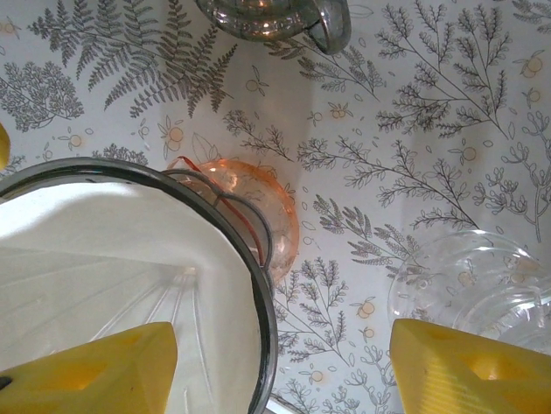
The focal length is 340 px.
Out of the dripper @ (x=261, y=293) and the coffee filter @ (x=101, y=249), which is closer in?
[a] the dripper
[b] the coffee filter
a
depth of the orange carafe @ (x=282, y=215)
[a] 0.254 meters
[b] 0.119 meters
a
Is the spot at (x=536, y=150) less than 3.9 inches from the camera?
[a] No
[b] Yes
a
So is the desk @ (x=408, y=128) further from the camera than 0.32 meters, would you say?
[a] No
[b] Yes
a
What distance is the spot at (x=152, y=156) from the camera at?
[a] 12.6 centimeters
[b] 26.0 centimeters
b
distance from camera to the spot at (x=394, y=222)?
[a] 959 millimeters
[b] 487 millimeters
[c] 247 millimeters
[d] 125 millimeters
c
